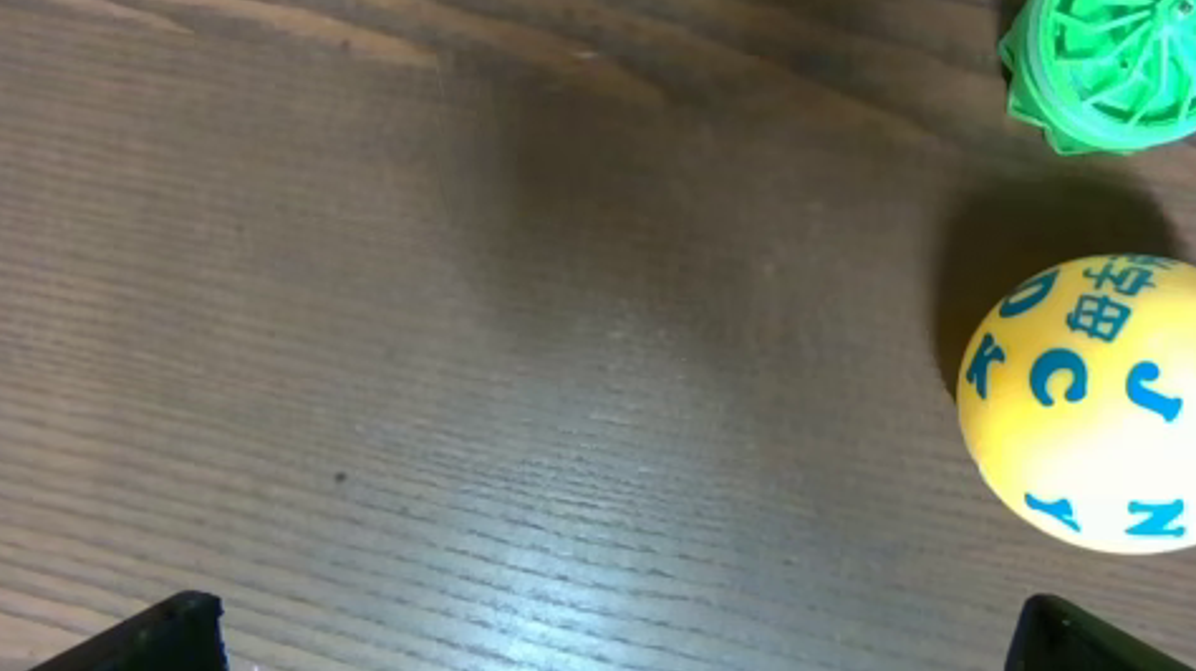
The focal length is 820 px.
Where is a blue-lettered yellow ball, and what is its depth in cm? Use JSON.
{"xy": [1129, 384], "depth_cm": 15.7}
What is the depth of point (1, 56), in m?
0.233
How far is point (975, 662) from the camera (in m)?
0.222
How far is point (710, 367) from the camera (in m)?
0.223
